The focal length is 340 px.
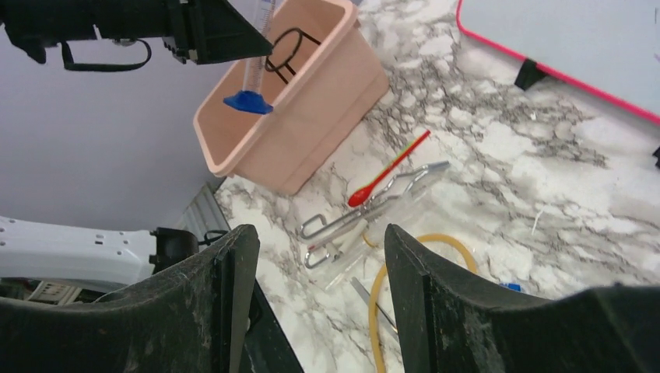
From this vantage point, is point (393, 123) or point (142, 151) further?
point (142, 151)

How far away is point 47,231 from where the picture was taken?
39.0cm

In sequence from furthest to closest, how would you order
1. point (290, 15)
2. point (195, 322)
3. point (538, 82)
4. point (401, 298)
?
point (290, 15) → point (538, 82) → point (401, 298) → point (195, 322)

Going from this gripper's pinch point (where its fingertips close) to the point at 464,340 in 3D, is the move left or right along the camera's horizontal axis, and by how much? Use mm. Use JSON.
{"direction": "right", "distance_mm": 28}

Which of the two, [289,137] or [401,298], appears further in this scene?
[289,137]

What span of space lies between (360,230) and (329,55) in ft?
0.745

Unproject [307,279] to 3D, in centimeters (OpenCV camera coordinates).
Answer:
(-3.4, 12.6, 46.9)

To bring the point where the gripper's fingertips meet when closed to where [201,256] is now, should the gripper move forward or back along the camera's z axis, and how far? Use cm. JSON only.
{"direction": "back", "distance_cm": 4.5}

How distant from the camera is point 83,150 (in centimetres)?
61.6

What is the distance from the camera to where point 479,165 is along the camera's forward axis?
0.381 metres

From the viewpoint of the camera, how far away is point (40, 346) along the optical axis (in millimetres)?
43

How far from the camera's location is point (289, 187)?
53.7cm

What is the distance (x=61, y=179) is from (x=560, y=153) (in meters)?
0.785

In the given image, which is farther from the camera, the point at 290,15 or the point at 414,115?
the point at 290,15

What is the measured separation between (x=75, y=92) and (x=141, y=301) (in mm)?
668

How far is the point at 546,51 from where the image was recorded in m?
0.347

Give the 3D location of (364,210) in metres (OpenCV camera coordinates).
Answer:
(0.043, 0.030, 0.447)

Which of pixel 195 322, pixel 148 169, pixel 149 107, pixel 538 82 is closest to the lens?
pixel 195 322

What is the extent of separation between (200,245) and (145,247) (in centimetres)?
18.5

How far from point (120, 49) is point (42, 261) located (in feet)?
1.231

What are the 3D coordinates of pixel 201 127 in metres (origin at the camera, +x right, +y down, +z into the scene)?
(-0.216, -0.102, 0.556)

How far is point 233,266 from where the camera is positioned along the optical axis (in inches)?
4.36

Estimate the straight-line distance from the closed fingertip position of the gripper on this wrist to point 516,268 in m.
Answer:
0.250

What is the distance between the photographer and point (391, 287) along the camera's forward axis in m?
0.128

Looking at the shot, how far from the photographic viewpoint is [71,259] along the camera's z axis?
39.3 cm

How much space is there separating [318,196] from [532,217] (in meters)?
0.294

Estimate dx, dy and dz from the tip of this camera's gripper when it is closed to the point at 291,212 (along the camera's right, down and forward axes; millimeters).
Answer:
(-60, 20, 400)
